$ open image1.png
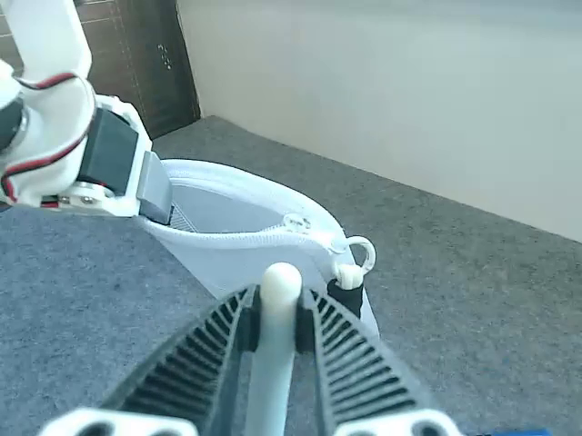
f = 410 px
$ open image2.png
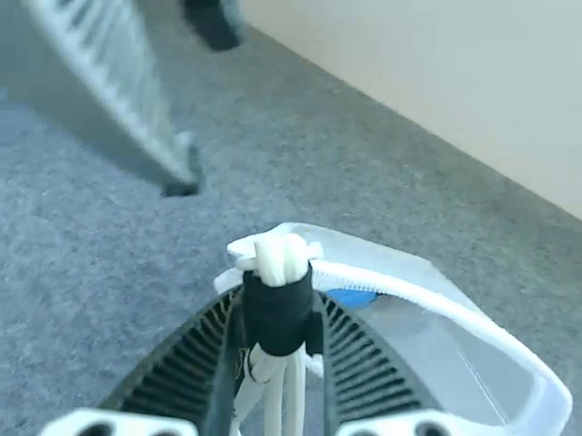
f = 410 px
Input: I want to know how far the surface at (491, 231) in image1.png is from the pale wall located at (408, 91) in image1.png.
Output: 193 mm.
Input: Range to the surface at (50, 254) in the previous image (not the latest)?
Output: 489 mm.
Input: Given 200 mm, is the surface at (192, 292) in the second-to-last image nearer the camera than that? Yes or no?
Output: No.
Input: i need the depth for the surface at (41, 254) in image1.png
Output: 490 mm.
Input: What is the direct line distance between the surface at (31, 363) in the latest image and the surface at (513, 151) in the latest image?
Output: 492 mm.
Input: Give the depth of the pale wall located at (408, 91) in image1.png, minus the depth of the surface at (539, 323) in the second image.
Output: 150 mm.
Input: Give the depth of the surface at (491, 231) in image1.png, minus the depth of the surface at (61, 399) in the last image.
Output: 251 mm.
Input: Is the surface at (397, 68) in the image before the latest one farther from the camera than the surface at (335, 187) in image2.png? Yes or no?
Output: Yes.
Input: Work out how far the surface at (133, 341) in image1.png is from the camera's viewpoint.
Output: 385 mm.
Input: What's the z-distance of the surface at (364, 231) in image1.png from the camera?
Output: 489 mm.
